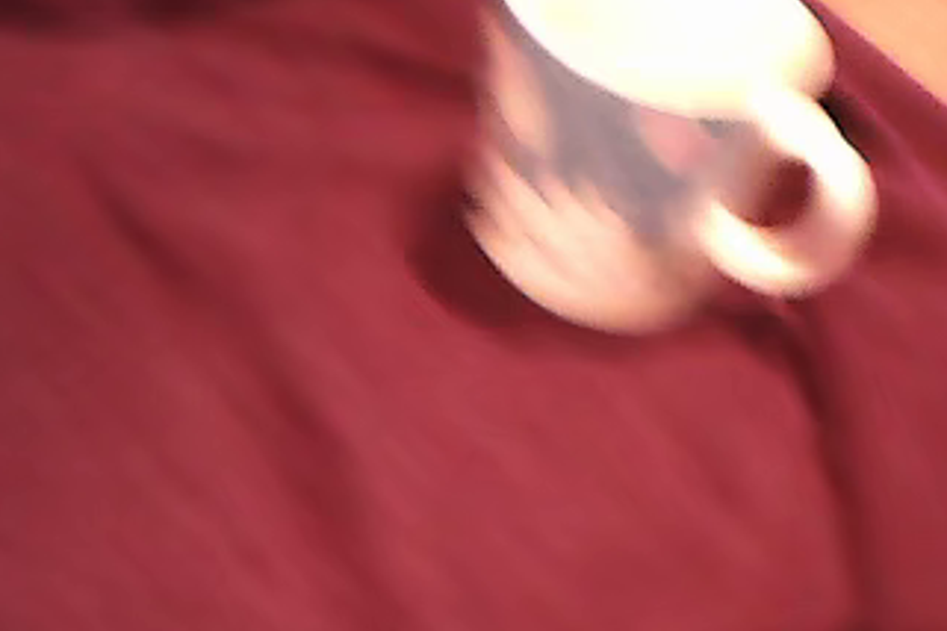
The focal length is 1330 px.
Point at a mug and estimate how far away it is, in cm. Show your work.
Pixel: (688, 19)
Endpoints: (484, 106), (829, 121)
Size in pixels = √((829 - 484)² + (121 - 106)²) = 345 px
Real size ≈ 9.1 cm
Distance = focal length × real size / size in pixels = 1330 × 9.1 / 345 = 35.1 cm
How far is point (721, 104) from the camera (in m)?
0.323
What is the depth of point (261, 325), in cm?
34.4
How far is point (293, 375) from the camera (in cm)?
33.5
